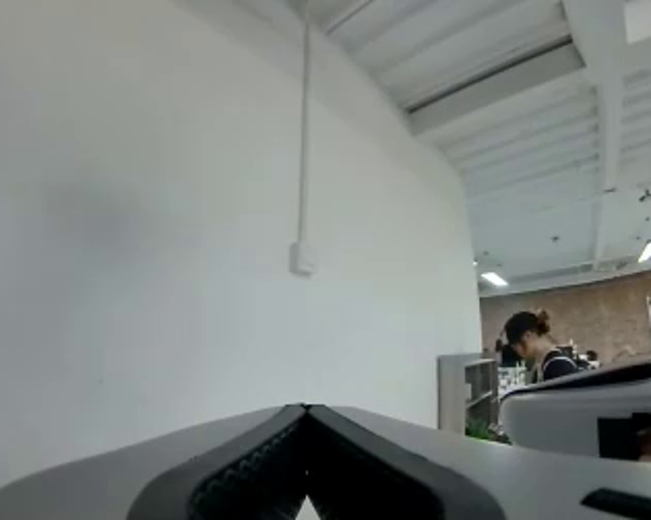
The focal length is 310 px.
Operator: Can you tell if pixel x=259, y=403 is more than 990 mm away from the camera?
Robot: no
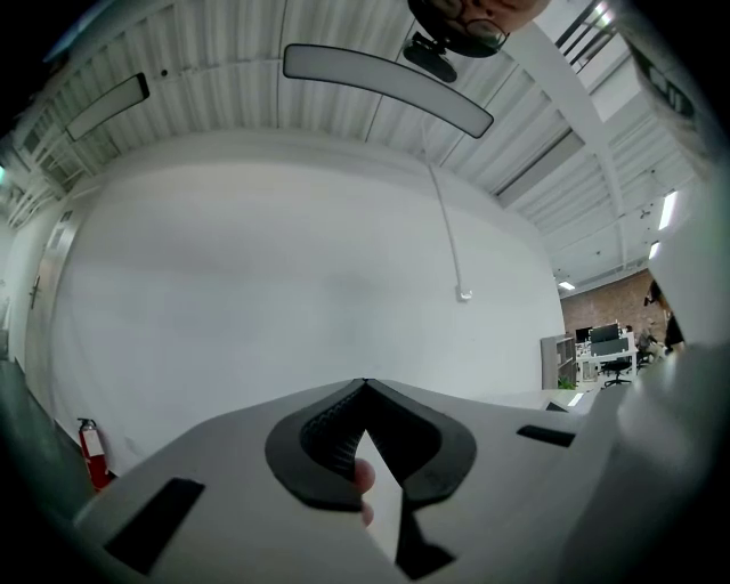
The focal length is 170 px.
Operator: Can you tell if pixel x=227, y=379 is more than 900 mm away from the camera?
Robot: no
